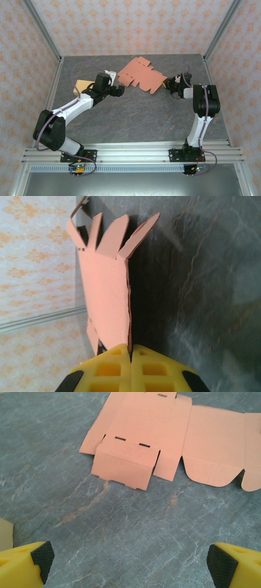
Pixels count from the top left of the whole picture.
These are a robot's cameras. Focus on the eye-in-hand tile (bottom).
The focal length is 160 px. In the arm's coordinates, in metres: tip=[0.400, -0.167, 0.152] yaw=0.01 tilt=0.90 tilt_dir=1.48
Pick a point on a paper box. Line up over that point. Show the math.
Paper box: at (163, 433)
Where the gripper would land: (120, 559)
Offset right in the picture ≈ 0.076 m
Offset up in the picture ≈ 0.214 m
Picture right, in the arm's axes = (cos(yaw), sin(yaw)) = (cos(0.01), sin(0.01)) = (1.000, 0.010)
Picture up, in the arm's axes = (-sin(yaw), cos(yaw)) = (-0.010, 1.000)
Move = offset right · picture right + offset up · picture up = 0.076 · (1.000, 0.010) + 0.214 · (-0.010, 1.000) = (0.074, 0.215) m
New position = tip + move = (0.400, -0.167) + (0.074, 0.215) = (0.474, 0.048) m
Length of the move = √(0.074² + 0.215²) = 0.227 m
Lined up already (within 0.02 m)? 0.227 ≥ 0.02, so no
